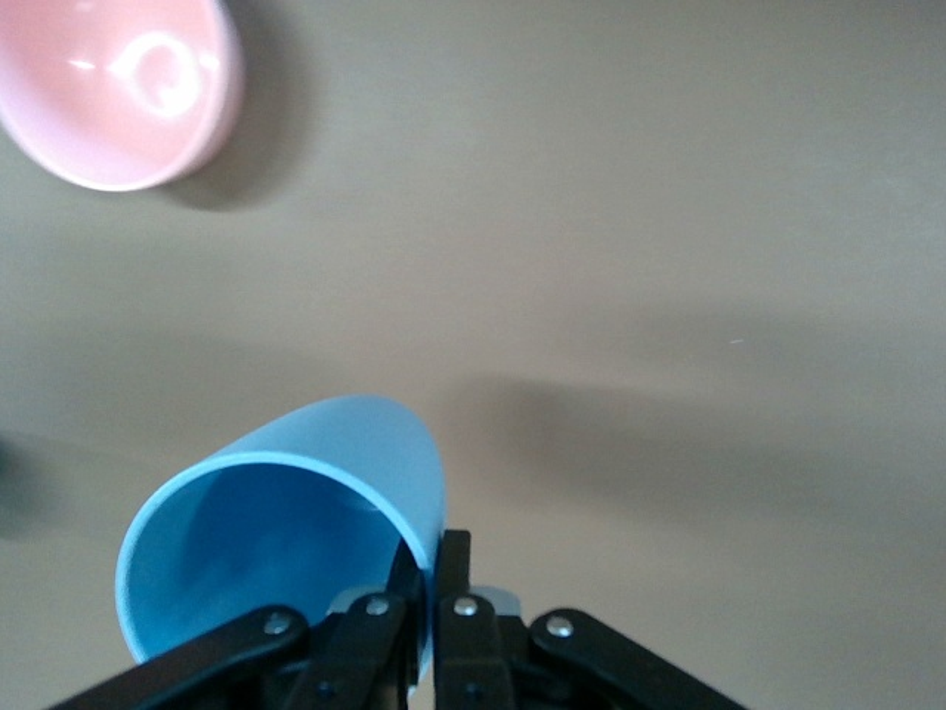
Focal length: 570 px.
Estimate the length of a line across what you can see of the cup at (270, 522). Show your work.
True span: about 8.6 cm
Endpoints: (118, 555), (442, 485)
Apparent span = sqrt((442 - 118)^2 + (555 - 485)^2) = 331 px
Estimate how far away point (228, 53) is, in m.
0.294
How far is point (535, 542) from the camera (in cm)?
38.7
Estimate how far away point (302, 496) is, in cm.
22.1
